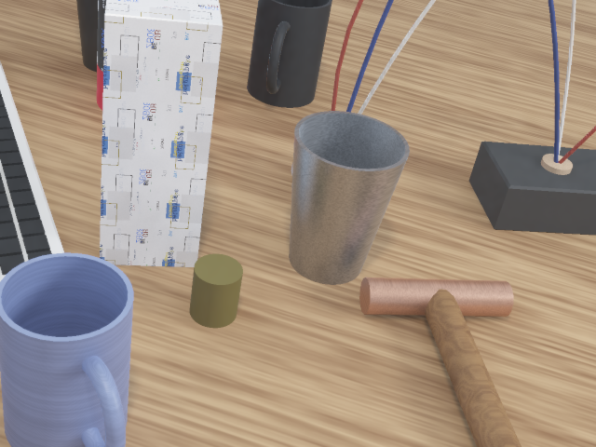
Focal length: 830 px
Q1. Which one is closer to the lens, the box at (156, 128) or the mug at (288, 51), in this image?
A: the box B: the mug
A1. A: the box

Q2. Give me the range from the camera to the cylinder at (215, 291).
A: 550mm B: 319mm
A2. A: 550mm

Q3. Find the distance between pixel (397, 206) and the camera.
A: 730mm B: 1332mm
A3. A: 730mm

Q4. Which is nearer to us in this shot, pixel (589, 167) or pixel (204, 155)?
A: pixel (204, 155) B: pixel (589, 167)
A4. A: pixel (204, 155)

Q5. Say the depth of pixel (314, 55).
A: 826mm B: 1667mm
A5. A: 826mm

